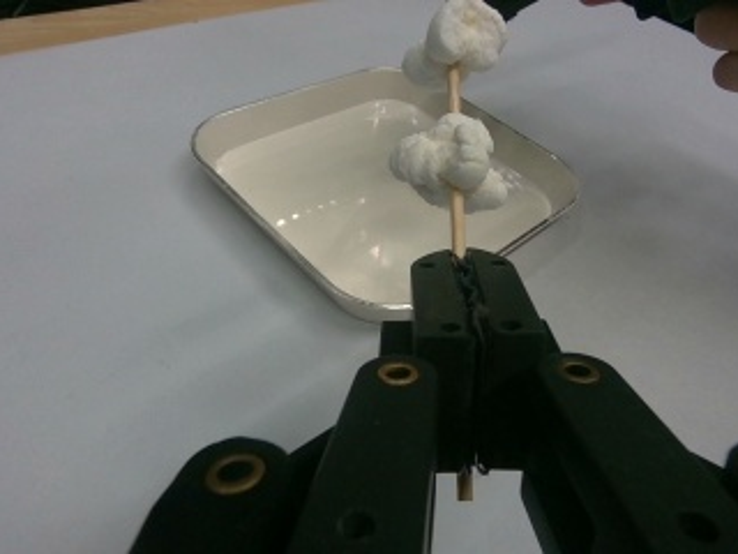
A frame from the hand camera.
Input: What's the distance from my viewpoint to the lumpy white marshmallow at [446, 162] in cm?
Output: roughly 13.6 centimeters
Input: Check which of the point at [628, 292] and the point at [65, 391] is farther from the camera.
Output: the point at [628, 292]
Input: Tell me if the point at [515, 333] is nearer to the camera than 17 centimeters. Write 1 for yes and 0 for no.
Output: 1
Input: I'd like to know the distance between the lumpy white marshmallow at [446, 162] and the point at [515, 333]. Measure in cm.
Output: roughly 7.1 centimeters
